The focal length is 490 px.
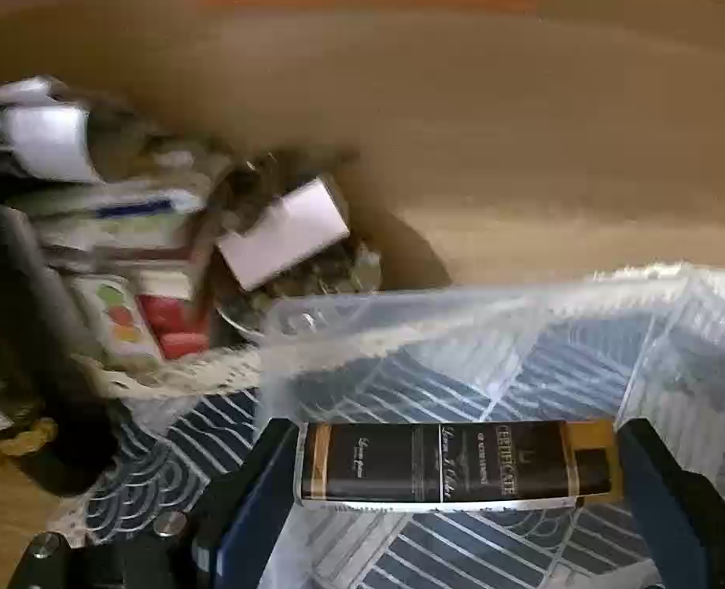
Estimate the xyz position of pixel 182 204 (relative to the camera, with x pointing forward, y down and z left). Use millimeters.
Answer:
(222, -43, 89)

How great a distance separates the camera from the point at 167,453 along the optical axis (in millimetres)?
248

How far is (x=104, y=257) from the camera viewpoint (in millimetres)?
219

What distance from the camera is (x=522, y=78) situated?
281 mm

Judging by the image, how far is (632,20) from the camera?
0.247m

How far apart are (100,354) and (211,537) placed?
22.8 cm

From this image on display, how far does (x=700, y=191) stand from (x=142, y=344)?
17.17 inches

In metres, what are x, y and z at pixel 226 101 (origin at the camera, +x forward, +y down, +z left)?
(0.287, -0.123, 0.093)

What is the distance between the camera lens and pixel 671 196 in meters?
0.337

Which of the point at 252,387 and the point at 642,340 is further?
the point at 642,340

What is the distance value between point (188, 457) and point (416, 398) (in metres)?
0.138

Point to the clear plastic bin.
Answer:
(383, 335)

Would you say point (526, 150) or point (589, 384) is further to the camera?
point (526, 150)

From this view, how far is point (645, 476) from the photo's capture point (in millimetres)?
86

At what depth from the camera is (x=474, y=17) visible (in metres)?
0.257

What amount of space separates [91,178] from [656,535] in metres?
0.255

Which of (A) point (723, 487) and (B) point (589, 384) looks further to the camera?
(B) point (589, 384)

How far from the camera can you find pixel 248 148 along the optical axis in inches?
12.17
